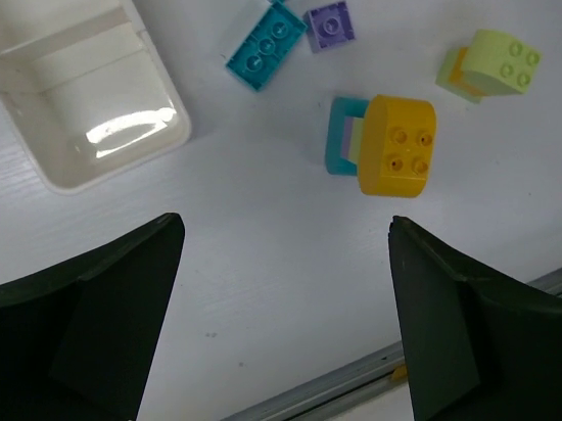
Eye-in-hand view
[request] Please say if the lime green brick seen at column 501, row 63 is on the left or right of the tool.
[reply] right
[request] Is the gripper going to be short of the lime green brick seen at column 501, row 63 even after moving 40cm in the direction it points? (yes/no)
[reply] no
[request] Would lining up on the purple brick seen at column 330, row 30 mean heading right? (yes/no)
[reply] yes
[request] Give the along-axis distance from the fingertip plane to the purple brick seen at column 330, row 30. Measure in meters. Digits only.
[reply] 0.206
